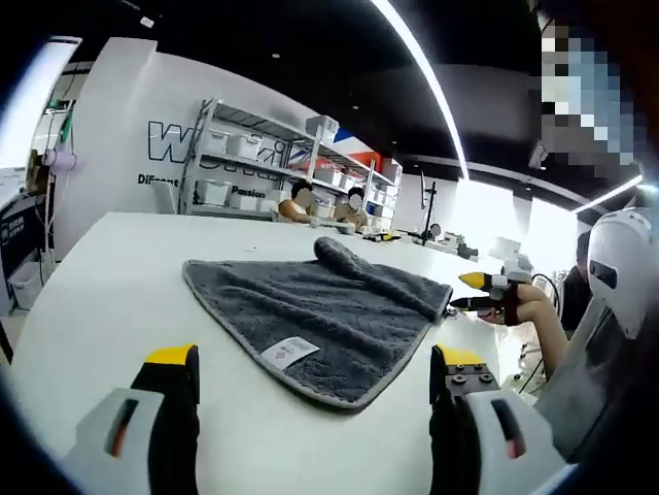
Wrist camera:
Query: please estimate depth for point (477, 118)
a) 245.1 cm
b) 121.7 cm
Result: a
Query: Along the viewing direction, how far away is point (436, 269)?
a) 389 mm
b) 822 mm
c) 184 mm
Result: b
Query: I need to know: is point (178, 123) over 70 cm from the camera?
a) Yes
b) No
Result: a
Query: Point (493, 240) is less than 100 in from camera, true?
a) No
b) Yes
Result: a
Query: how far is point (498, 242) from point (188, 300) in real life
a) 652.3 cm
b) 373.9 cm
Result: a
